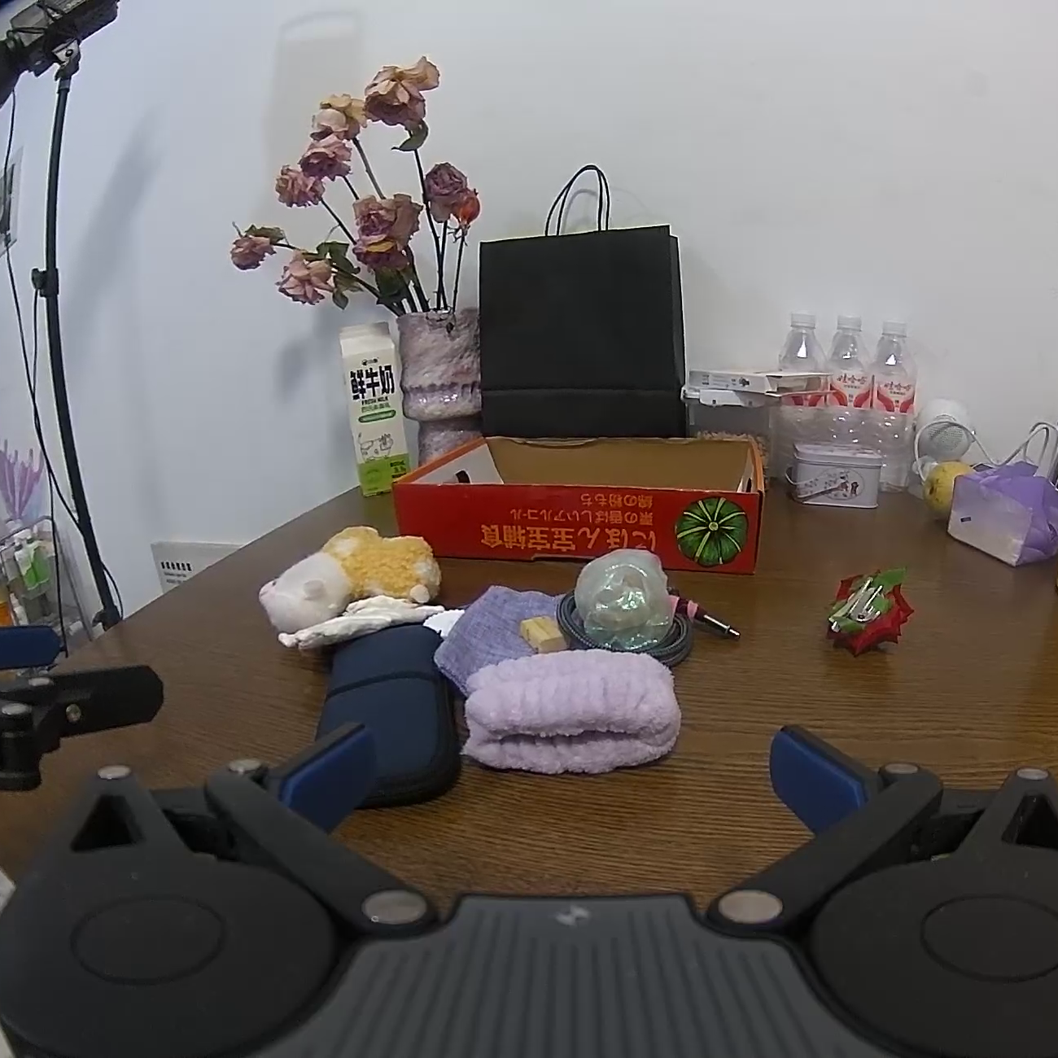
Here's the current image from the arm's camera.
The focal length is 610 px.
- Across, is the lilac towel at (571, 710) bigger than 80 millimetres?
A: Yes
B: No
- B
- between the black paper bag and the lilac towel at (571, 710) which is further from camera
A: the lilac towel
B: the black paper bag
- B
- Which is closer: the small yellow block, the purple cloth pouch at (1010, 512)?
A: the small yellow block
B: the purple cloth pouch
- A
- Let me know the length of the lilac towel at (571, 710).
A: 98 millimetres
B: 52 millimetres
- A
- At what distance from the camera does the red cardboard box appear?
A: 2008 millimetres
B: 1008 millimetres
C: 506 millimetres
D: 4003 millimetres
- C
